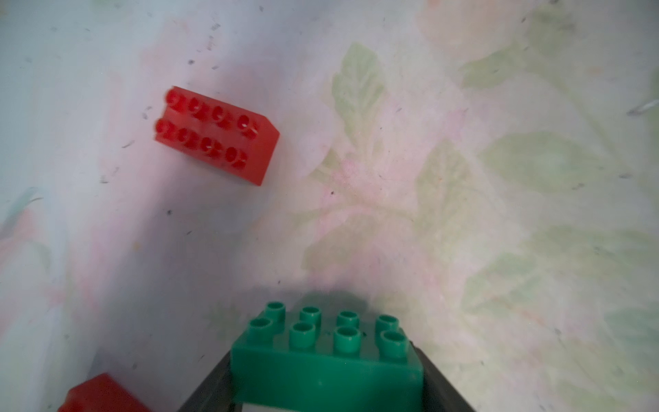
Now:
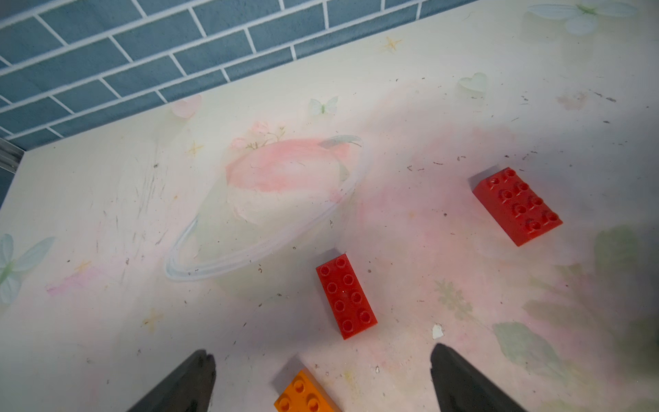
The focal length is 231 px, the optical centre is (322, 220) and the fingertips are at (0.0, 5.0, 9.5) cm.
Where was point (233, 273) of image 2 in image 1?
out of view
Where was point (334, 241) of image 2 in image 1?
[83, 358]
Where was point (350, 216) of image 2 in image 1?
[80, 310]
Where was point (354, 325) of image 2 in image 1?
out of view
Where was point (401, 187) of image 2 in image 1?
[108, 216]
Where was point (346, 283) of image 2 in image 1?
out of view
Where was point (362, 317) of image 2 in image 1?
out of view
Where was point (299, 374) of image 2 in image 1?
out of view
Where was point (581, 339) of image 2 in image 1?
[378, 254]
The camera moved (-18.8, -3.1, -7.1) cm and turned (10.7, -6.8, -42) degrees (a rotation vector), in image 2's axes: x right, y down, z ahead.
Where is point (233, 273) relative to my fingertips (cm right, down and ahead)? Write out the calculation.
Same point in image 1: out of view, so can't triangulate
Depth by eye ≈ 24.9 cm
Right of the camera ≈ -9.5 cm
Down from the camera ≈ 5.4 cm
From the fingertips = (right, down, depth) − fingertips = (-9.5, 5.4, 24.9) − (0.0, 5.0, 9.5) = (-9.5, 0.4, 15.4) cm
Is that point where the fingertips would close? no
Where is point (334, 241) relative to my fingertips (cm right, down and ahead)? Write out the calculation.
Same point in image 1: (83, 358)
Lens distortion: small
Without the rotation = (83, 358) rotated by (-10.7, 6.8, 42) degrees = (81, 213)
Disparity in x = 81 − 334 = -253 px
Pixels from centre = 81 − 322 = -241 px
Depth = (focal length × move right − pixels from centre × move ahead) ÷ disparity = (231 × (-18.8) − (-241) × (-7.1)) ÷ (-253) = (-4342.8 − 1711.1) ÷ (-253) = -6053.9 ÷ (-253) = 23.9 cm
Right of the camera = (x − centre x) × depth ÷ focal length = (334 − 322) × 23.9 ÷ 231 = 1.2 cm
Down from the camera = (y − centre y) × depth ÷ focal length = (241 − 220) × 23.9 ÷ 231 = 2.2 cm
From the fingertips = (right, down, depth) − fingertips = (1.2, 2.2, 23.9) − (0.0, 5.0, 9.5) = (1.2, -2.8, 14.4) cm
Is that point where the fingertips would close? no
